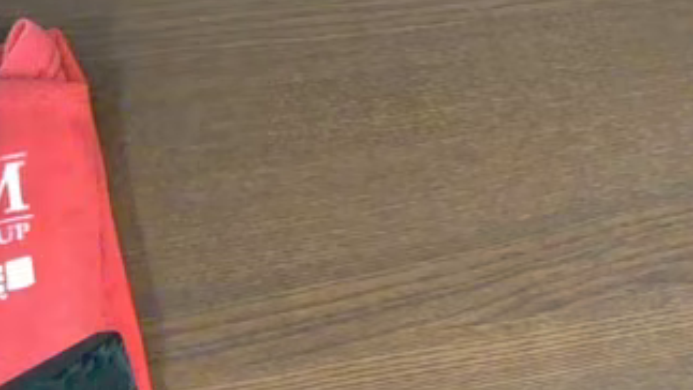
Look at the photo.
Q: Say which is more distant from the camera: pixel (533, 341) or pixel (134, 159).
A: pixel (134, 159)
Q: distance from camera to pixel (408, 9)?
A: 40.3cm
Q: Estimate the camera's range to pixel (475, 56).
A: 38.8cm
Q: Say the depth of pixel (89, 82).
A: 40.9cm
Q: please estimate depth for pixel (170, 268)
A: 37.0cm
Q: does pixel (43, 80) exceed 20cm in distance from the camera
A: yes
